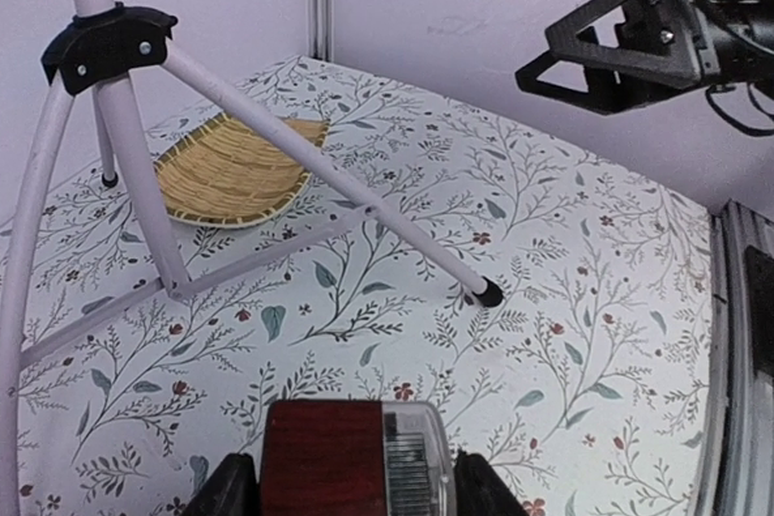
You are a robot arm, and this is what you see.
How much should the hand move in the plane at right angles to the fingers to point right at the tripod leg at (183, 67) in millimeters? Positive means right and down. [-80, -85]
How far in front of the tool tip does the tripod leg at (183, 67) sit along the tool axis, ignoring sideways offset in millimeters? 142
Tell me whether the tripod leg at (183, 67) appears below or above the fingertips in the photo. above
